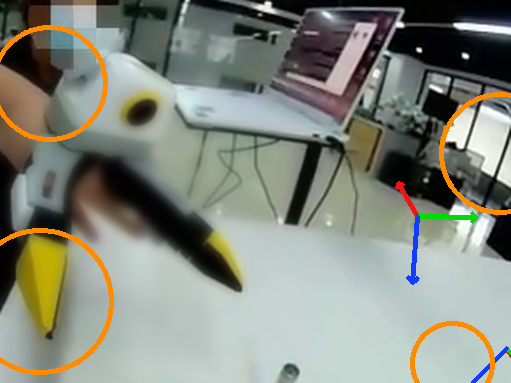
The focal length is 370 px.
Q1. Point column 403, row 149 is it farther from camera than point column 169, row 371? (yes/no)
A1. yes

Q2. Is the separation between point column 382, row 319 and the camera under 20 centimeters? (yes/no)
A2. no

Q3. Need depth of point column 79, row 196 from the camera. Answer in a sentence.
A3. Its depth is about 27.7 centimeters.

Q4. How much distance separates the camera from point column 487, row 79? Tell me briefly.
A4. Estimated at 489.8 centimeters.

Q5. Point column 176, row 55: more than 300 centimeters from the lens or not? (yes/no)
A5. yes

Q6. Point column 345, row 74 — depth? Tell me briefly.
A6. 61.4 centimeters or so.

